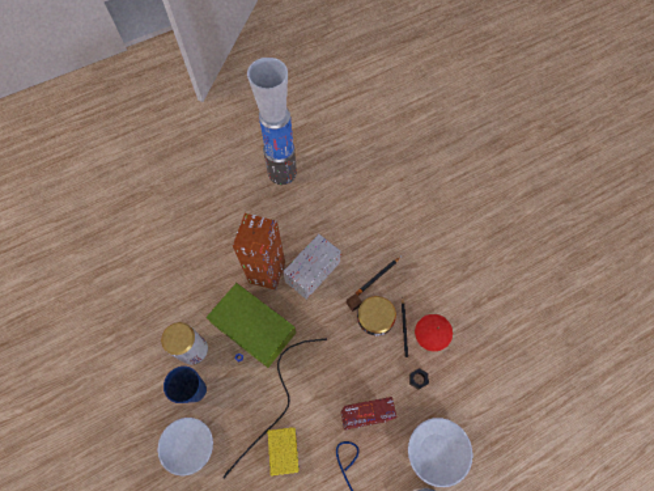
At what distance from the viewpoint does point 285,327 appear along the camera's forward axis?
1.00 metres

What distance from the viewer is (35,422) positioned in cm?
97.9

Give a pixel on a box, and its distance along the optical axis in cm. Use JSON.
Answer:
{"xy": [368, 413], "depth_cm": 83.3}

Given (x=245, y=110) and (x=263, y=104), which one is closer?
(x=263, y=104)

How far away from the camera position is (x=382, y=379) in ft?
3.35

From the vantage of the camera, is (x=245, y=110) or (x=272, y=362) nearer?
(x=272, y=362)

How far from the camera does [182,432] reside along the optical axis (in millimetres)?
969

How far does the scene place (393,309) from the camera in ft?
3.43

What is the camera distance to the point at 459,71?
1.36m

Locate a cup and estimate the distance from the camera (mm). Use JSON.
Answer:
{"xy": [270, 97], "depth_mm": 918}

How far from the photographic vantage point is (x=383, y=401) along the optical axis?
2.759 feet

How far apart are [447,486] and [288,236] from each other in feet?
2.11

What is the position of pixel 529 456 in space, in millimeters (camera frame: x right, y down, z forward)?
(421, 438, 960)

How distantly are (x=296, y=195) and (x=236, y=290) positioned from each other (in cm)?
30.0

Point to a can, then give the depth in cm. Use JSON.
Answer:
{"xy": [376, 316], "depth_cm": 104.0}

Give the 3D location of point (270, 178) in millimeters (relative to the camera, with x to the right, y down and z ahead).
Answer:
(-142, -167, 1205)

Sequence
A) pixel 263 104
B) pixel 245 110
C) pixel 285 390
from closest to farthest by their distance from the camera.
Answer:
pixel 263 104 → pixel 285 390 → pixel 245 110

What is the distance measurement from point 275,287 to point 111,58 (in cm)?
83.1

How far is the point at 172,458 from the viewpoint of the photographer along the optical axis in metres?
0.95

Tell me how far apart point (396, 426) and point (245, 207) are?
62.2cm
